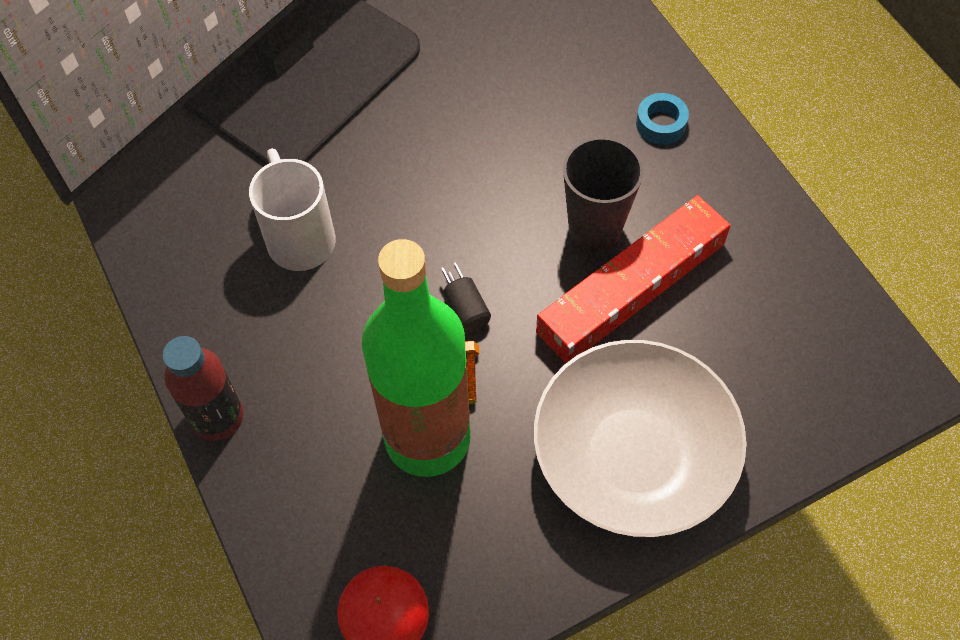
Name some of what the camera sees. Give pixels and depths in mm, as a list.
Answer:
- cup [600,180]: 1067 mm
- box [632,279]: 1026 mm

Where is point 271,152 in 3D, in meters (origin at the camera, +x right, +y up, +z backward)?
(-0.193, 0.155, -1.048)

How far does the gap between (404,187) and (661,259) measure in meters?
0.267

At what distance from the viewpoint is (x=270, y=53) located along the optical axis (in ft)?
3.743

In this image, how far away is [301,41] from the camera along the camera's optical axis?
3.839 ft

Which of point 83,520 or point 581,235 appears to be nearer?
point 581,235

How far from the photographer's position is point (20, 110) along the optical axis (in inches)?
35.30

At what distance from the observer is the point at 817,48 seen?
1.974 metres

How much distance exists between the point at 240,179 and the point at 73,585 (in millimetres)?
728

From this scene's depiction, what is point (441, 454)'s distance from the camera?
94.0 centimetres

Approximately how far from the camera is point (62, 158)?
3.169 feet

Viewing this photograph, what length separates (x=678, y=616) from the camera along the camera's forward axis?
1.516 m

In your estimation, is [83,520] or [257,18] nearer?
[257,18]

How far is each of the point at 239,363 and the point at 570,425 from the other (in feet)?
1.005

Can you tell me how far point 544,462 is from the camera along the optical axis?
94.3 cm

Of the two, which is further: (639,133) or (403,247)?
(639,133)

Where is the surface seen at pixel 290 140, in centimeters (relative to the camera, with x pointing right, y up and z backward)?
(-19.1, 18.0, -113.7)

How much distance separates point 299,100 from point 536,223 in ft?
0.922
